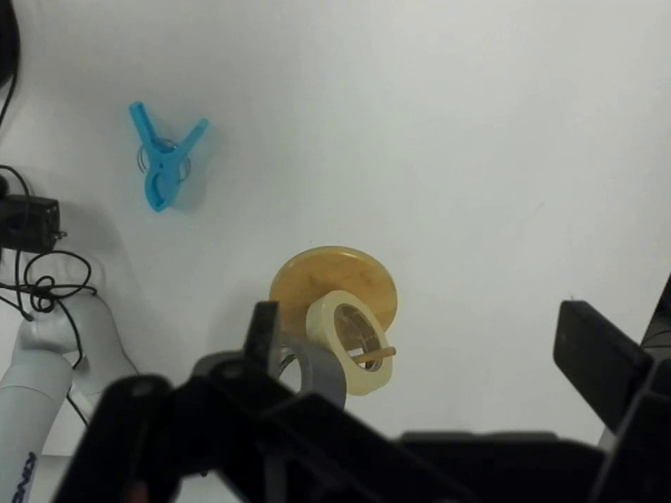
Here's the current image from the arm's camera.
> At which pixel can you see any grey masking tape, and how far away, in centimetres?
(x=326, y=370), 45.2 cm
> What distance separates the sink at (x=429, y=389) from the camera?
The camera can't see the sink from here.
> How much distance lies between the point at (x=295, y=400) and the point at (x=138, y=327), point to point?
67.1 cm
